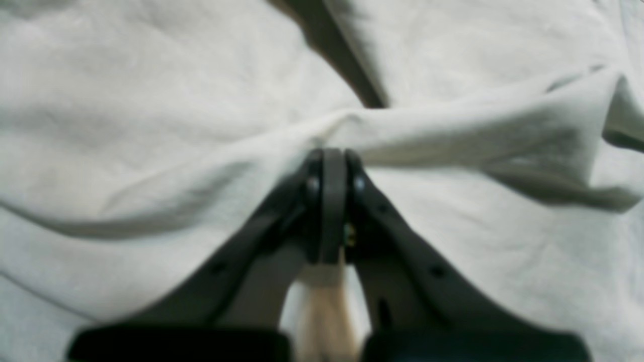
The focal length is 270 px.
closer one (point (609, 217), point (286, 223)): point (286, 223)
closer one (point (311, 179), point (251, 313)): point (251, 313)
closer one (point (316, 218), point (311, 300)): point (316, 218)
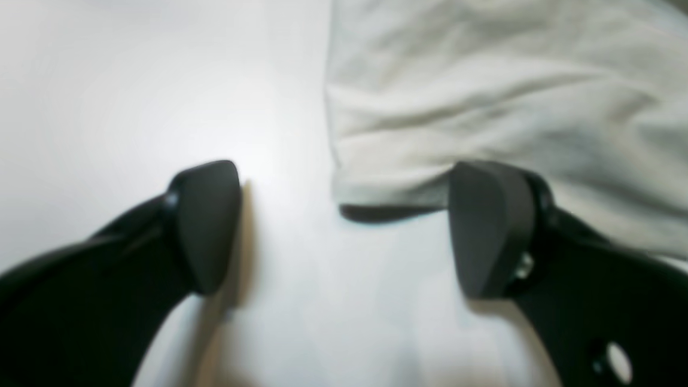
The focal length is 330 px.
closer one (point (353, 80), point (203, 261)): point (203, 261)
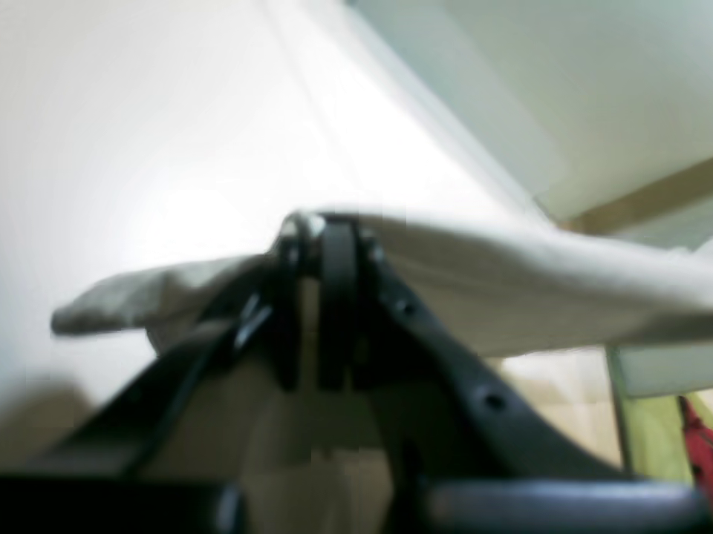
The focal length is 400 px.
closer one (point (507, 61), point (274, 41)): point (274, 41)
